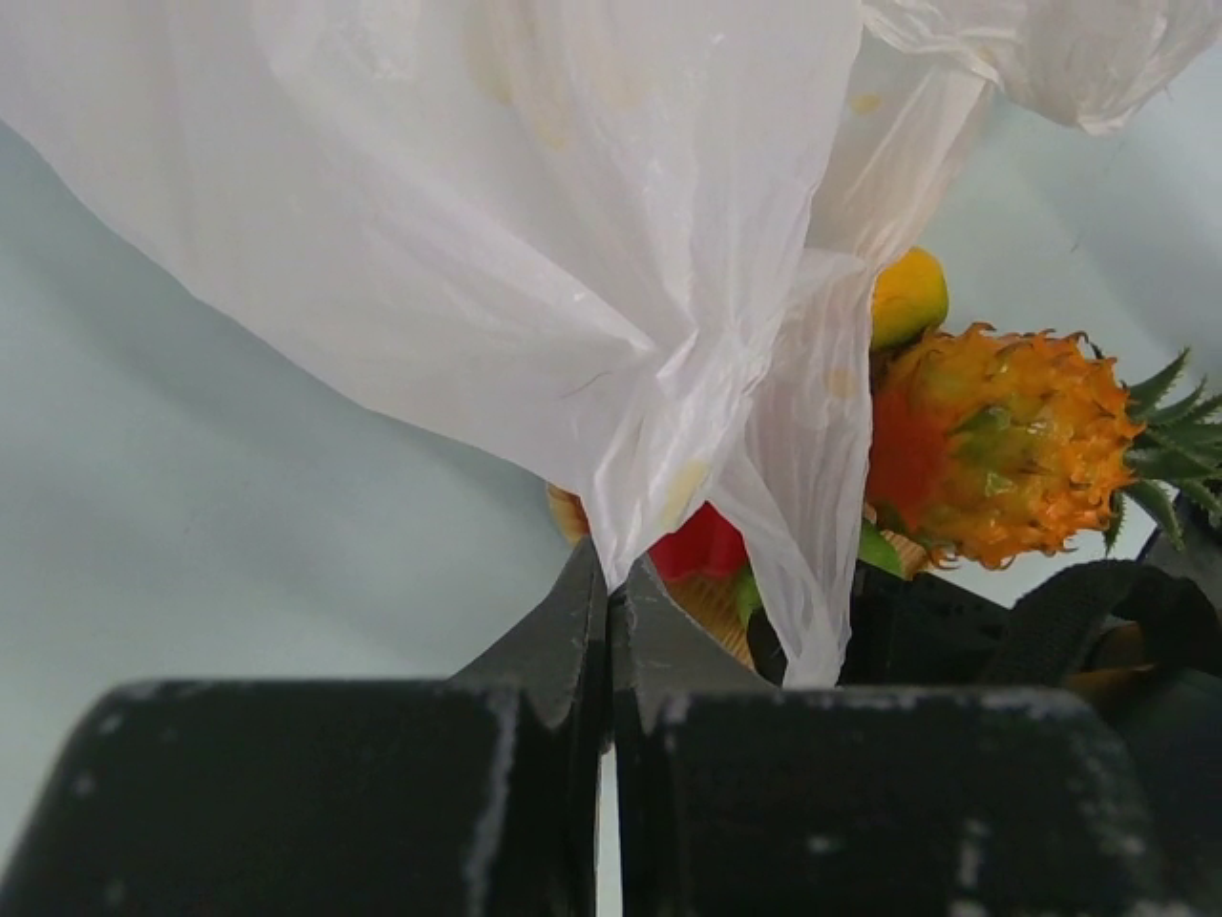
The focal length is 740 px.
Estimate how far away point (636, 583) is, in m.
0.117
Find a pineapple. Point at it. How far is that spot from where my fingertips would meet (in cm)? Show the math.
Where the fingertips would meet: pixel (603, 542), depth: about 14.9 cm
Pineapple: pixel (1012, 444), depth: about 26.7 cm
Ahead = object depth - fingertip depth = 26.7 - 14.9 = 11.8 cm
Right of the fingertips: about 14.7 cm
Down from the fingertips: about -2.1 cm
Straight-line distance = sqrt(ahead^2 + right^2 + down^2) = sqrt(11.8^2 + 14.7^2 + (-2.1)^2) = 19.0 cm
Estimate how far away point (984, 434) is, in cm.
26.9
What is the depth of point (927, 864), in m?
0.028
